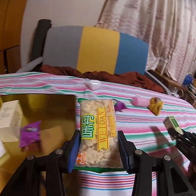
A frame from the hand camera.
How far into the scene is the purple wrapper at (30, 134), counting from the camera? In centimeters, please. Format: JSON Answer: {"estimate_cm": 15.3}
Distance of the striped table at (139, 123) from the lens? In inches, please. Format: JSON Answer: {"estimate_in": 11.2}
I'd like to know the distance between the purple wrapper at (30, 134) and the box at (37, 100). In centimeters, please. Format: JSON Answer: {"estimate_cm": 11.4}
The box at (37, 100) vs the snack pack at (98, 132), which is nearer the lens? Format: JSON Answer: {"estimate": "snack pack"}
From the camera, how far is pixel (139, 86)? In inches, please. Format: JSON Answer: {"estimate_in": 24.8}
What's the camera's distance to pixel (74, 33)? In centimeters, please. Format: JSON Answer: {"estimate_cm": 81.0}
